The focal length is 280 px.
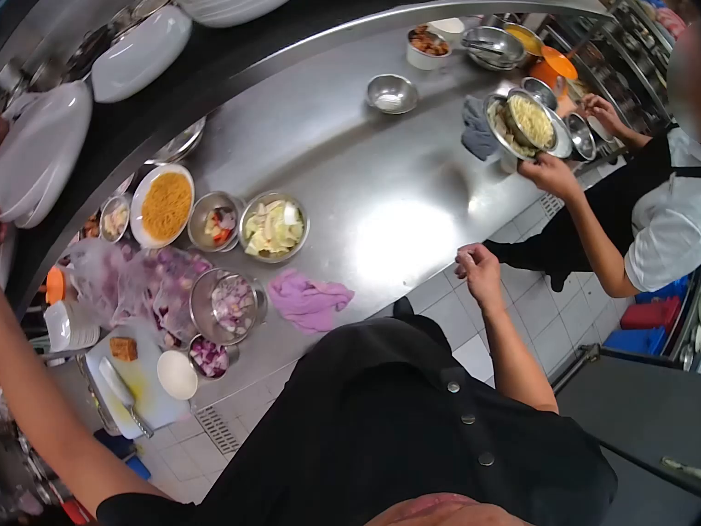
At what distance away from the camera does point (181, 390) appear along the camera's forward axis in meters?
0.590

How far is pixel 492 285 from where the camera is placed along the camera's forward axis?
0.477 meters

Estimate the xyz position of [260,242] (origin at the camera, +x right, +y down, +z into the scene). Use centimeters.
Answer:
(-22.2, -5.2, 67.4)

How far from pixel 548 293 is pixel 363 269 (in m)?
1.638

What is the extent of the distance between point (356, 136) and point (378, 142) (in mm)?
65

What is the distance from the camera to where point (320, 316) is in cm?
67.9

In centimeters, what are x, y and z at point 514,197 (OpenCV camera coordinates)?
(52.3, -21.0, 77.7)

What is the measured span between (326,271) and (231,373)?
392mm

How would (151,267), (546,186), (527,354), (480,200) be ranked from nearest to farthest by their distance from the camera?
(527,354), (546,186), (151,267), (480,200)

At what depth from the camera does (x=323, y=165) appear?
748 millimetres

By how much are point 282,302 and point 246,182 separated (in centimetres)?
36.5

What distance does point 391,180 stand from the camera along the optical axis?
75.1cm

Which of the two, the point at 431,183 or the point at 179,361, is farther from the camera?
the point at 431,183

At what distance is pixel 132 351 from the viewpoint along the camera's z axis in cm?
63.8

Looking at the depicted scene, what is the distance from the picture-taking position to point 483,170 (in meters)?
0.767

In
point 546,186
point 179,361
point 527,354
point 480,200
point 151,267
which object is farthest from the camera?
point 480,200

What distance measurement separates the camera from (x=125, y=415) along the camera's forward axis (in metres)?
0.615

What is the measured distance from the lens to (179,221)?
2.272 feet

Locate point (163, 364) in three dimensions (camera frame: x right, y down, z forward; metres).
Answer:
(-0.497, 0.271, 0.596)

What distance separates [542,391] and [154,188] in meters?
1.068

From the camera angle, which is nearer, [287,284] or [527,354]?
[527,354]

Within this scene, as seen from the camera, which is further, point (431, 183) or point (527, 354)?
point (431, 183)

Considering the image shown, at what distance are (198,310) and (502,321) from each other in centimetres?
70.2
